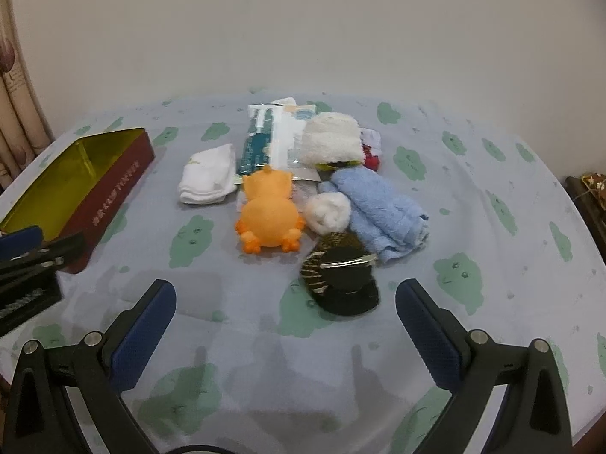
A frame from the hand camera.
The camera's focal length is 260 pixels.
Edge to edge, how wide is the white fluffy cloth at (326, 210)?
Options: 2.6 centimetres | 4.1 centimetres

4.1 centimetres

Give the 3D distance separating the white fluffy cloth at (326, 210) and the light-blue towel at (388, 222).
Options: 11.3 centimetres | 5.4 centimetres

5.4 centimetres

